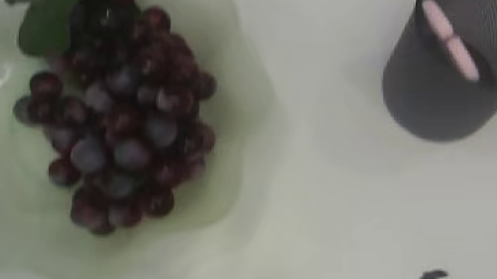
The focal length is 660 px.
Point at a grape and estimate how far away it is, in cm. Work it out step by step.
Pixel: (87, 153)
Opposite edges: (80, 141), (99, 170)
Apparent span = sqrt((99 - 80)**2 + (170 - 141)**2) = 35 px
True span ~ 1.8 cm
Depth = focal length * true span / apparent span = 660 * 1.8 / 35 = 33.9 cm
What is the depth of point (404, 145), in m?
0.446
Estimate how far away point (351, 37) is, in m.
0.465
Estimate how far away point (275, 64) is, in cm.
45.2
